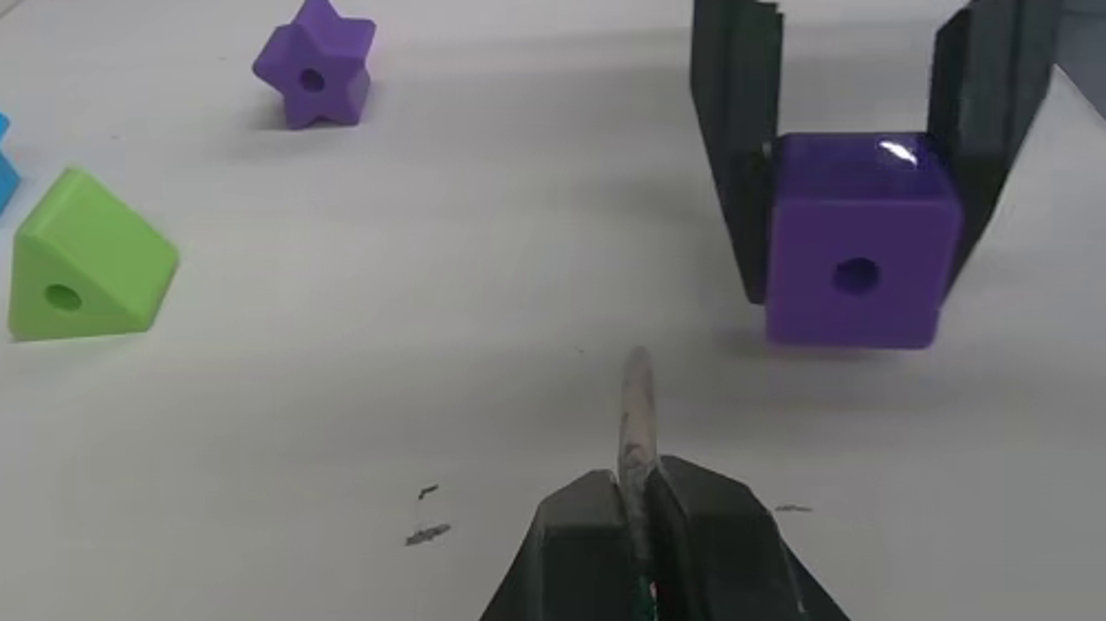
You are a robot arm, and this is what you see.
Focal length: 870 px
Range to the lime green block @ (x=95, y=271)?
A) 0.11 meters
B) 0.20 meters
B
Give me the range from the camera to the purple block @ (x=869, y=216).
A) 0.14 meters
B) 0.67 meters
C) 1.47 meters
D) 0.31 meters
A
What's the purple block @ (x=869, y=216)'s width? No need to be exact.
0.03 meters
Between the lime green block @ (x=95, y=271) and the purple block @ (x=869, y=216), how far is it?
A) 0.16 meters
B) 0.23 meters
A
